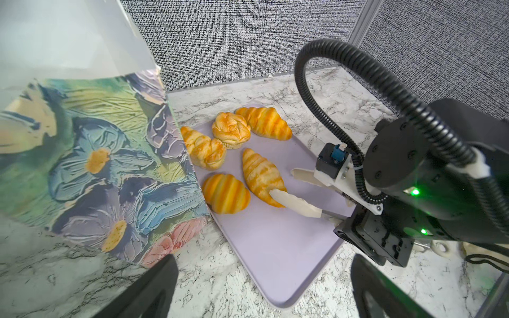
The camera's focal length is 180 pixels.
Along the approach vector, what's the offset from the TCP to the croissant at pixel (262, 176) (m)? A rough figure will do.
0.23 metres

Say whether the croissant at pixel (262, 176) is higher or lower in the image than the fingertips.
higher

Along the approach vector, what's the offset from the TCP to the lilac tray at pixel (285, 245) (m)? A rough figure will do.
0.16 metres

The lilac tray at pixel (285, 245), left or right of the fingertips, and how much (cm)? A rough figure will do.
4 centimetres right

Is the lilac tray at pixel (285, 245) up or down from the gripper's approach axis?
down

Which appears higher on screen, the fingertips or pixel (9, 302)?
the fingertips

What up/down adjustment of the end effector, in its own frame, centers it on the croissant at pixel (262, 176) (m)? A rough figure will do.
0.09 metres down

